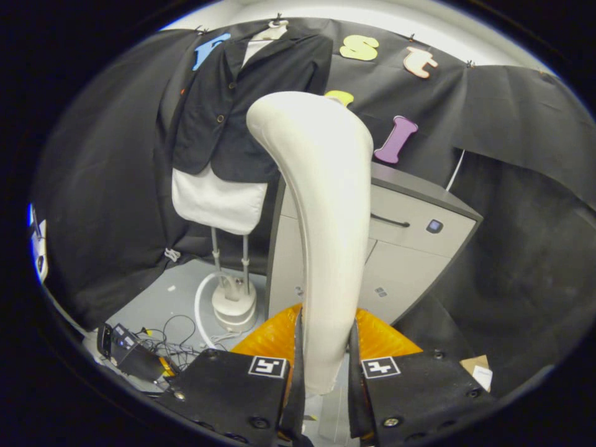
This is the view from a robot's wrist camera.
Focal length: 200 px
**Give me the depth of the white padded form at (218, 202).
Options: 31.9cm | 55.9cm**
55.9cm

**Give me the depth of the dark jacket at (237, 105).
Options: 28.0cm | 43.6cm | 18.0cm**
43.6cm

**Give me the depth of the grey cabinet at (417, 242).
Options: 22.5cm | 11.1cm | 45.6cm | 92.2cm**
45.6cm

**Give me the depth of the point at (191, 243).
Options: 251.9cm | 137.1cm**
137.1cm

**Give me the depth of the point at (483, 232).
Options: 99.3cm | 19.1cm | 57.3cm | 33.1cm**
57.3cm

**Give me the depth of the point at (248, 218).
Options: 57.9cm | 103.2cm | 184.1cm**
57.9cm

